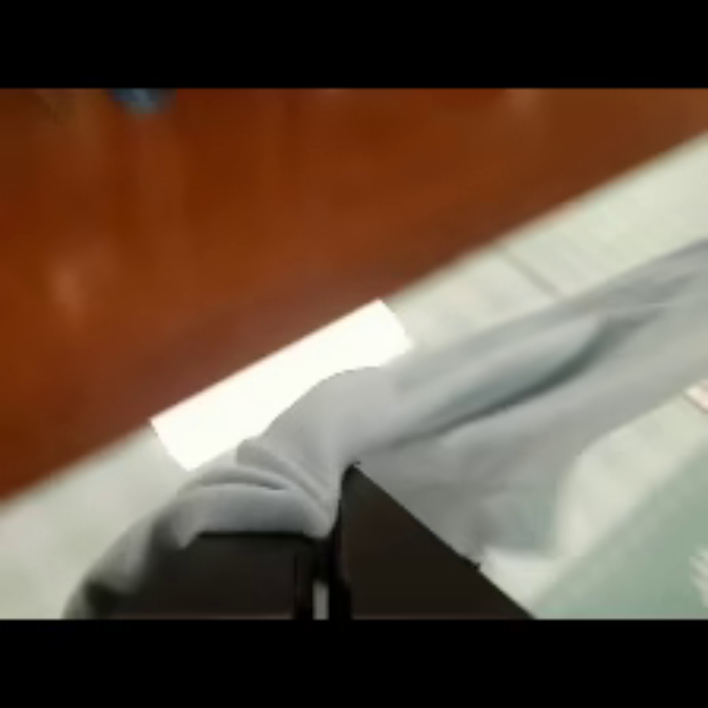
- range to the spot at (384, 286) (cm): 108.6
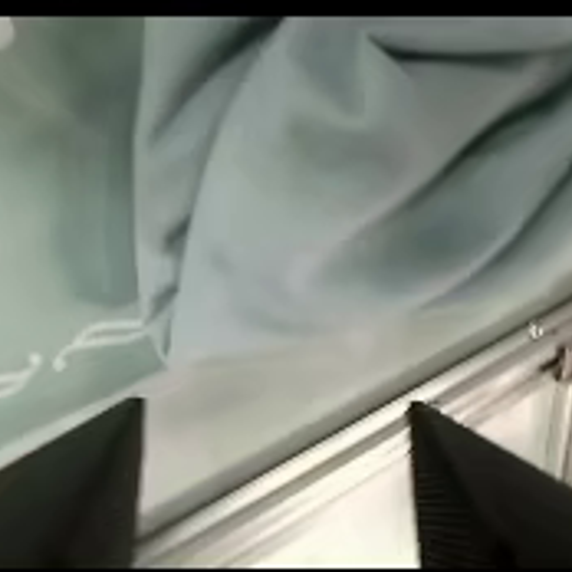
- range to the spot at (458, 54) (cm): 24.1
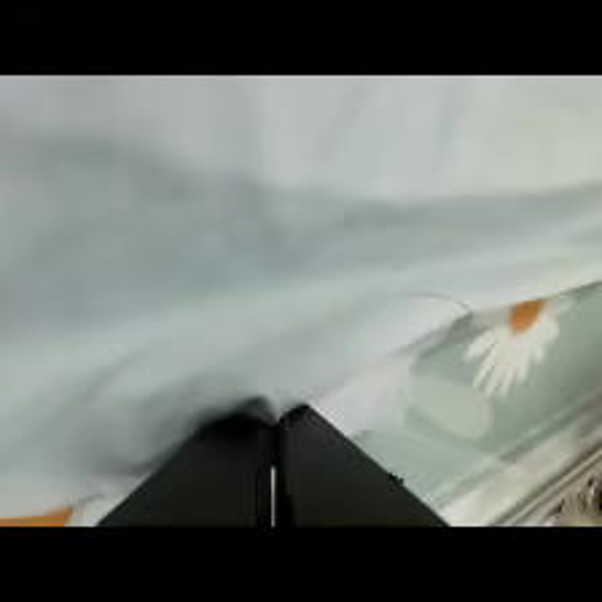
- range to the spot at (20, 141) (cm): 17.8
